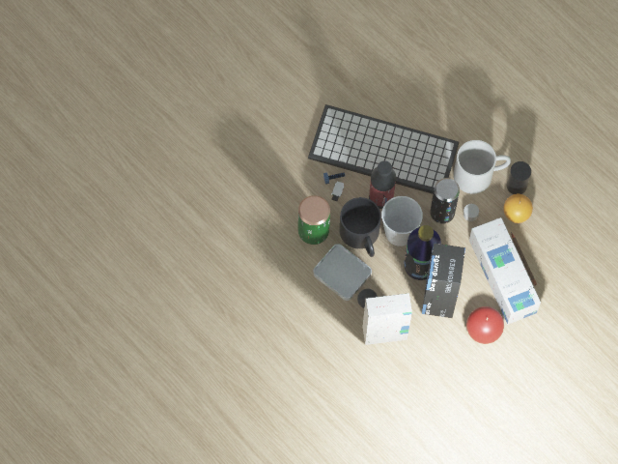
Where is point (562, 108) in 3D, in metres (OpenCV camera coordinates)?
(0.551, -0.268, 4.253)

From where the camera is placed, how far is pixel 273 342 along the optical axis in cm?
405.5

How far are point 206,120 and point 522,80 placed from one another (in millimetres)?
697

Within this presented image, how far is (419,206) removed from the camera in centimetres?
405.5

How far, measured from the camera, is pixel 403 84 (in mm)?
4270

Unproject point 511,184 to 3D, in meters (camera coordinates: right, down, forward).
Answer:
(0.429, -0.101, 4.141)

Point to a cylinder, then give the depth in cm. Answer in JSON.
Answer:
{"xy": [519, 178], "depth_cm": 410.6}

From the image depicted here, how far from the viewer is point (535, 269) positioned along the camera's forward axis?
411.9cm

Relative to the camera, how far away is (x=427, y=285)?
12.844 feet

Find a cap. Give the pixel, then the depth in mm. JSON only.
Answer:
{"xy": [471, 212], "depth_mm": 4141}

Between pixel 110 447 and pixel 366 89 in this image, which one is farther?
pixel 366 89

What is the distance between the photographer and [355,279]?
410.3cm

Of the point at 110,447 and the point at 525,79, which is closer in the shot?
the point at 110,447

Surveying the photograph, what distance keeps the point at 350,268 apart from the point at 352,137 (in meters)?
0.294

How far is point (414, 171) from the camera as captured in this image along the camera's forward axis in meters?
4.178

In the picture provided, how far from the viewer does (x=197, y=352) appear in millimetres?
4046

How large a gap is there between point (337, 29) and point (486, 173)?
0.501m

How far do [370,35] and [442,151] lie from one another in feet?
1.057
